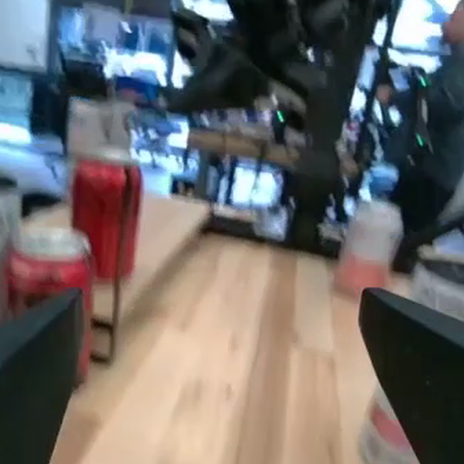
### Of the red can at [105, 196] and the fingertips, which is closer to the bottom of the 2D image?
the fingertips

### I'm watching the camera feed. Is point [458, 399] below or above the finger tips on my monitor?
below

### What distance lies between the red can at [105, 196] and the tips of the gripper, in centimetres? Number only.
29.3

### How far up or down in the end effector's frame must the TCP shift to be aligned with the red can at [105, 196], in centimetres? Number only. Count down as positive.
4.8

